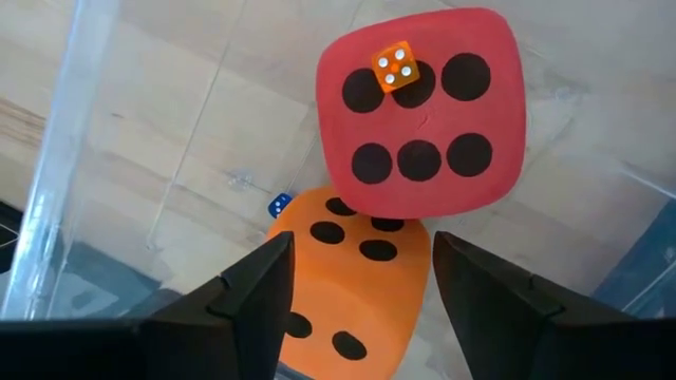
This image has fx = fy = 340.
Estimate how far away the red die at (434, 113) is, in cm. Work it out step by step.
True span ≈ 7.8 cm
Edge pixels: (320, 128), (524, 102)
Span in the image = √((524 - 320)² + (128 - 102)²) = 206 px
Distance from the camera = focal length × true span / span in the image = 340 × 7.8 / 206 = 12.9 cm
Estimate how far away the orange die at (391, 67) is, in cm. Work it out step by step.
True span ≈ 1.4 cm
Edge pixels: (376, 74), (414, 58)
Span in the image = √((414 - 376)² + (74 - 58)²) = 41 px
Distance from the camera = focal length × true span / span in the image = 340 × 1.4 / 41 = 11.6 cm
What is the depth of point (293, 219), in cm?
17.2
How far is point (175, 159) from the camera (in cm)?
25.3
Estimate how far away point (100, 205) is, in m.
0.278
